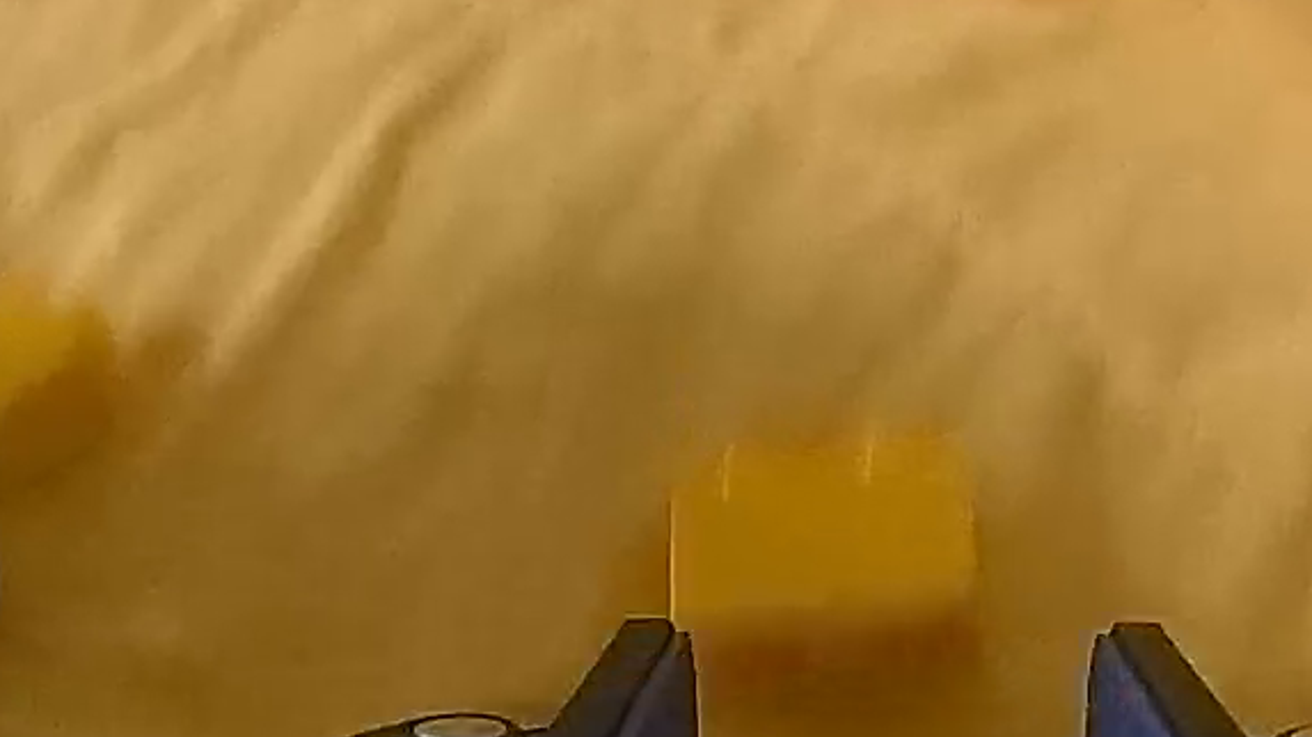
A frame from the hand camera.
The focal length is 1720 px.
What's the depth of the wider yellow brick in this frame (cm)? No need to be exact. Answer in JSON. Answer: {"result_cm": 17}
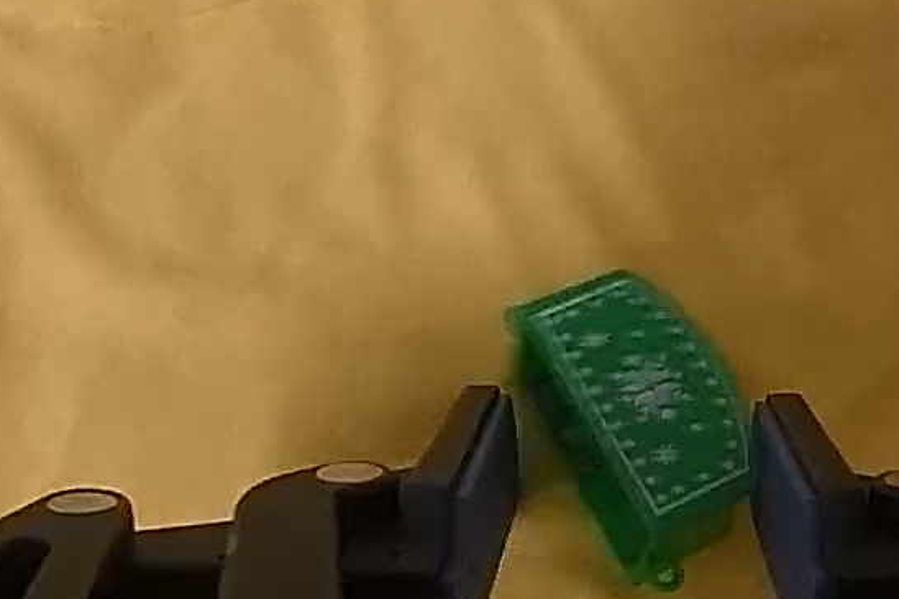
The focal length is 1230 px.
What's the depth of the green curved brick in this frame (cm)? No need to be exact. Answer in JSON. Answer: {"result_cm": 15}
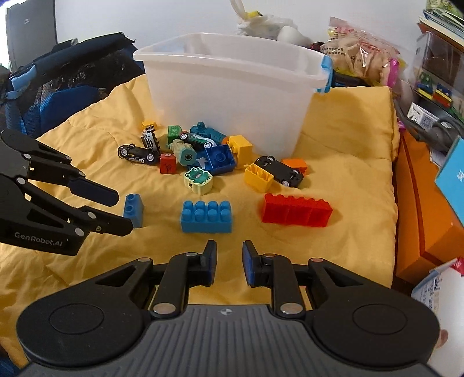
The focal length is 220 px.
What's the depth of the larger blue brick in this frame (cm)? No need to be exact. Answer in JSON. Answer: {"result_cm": 21}
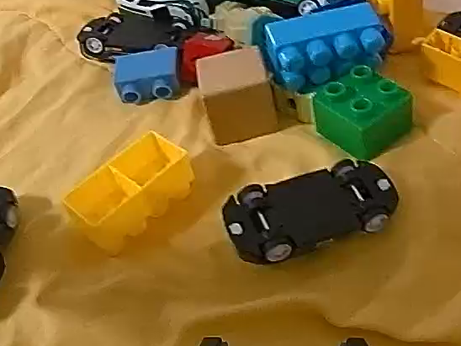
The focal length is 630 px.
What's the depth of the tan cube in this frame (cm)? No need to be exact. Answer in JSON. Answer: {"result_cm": 26}
